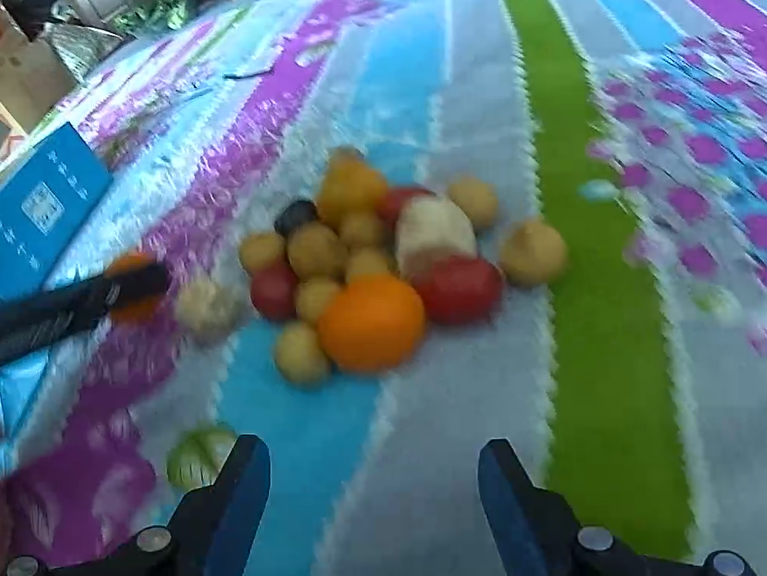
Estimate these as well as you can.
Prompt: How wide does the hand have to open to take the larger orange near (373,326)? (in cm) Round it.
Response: Around 4 centimeters across.

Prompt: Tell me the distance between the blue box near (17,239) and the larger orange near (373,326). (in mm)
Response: My estimate is 327 millimeters.

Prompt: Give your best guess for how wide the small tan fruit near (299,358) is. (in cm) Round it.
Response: Around 2 centimeters across.

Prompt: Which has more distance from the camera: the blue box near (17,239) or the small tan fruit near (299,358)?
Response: Farther: the blue box

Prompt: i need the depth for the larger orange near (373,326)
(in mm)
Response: The camera is 164 millimeters from the larger orange near (373,326).

